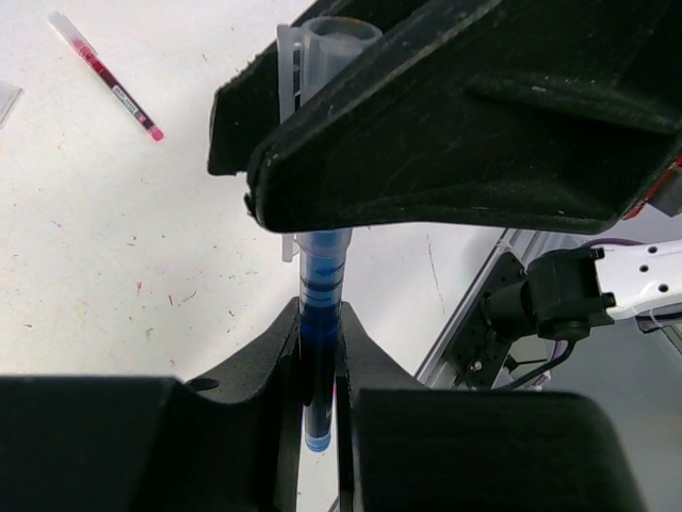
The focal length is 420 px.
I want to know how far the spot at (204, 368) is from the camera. 34.6 centimetres
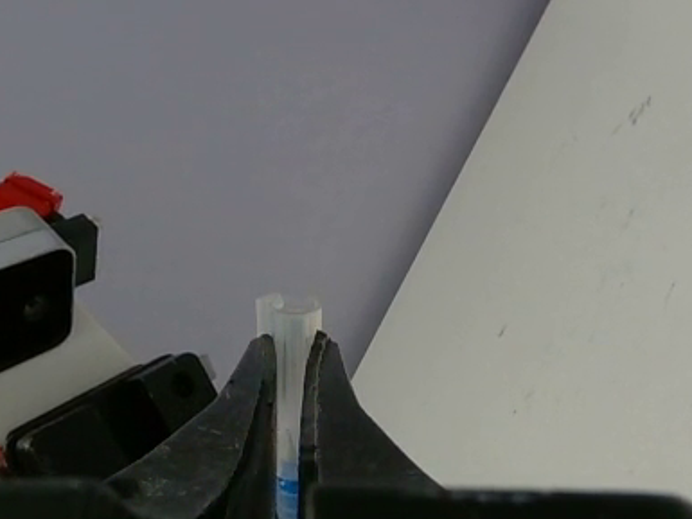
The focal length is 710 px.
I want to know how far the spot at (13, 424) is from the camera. 19.9 centimetres
